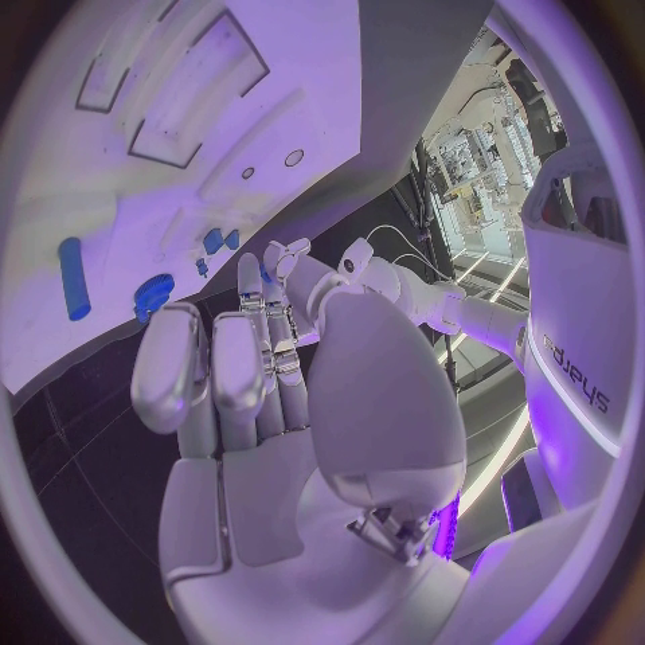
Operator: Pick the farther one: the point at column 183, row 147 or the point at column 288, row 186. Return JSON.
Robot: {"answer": "point at column 288, row 186"}
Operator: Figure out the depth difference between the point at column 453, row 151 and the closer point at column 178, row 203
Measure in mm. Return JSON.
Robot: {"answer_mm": 1905}
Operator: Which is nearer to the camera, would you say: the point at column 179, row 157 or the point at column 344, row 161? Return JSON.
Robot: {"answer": "point at column 179, row 157"}
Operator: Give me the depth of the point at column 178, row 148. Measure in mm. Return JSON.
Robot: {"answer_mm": 63}
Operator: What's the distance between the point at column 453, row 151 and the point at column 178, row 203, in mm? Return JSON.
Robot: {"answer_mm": 3864}
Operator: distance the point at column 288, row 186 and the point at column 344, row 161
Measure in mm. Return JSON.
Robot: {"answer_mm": 99}
